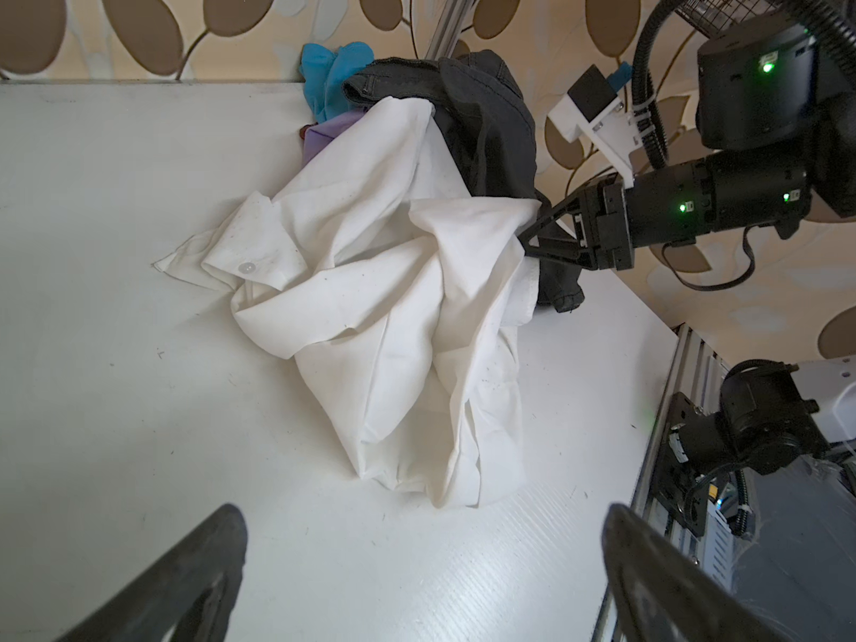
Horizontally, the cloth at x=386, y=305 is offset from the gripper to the left.
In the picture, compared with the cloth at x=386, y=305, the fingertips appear lower.
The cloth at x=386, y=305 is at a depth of 11.2 in.
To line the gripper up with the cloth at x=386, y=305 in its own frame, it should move 1.1 in to the left and 1.2 in down.
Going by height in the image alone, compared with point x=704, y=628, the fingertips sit higher.
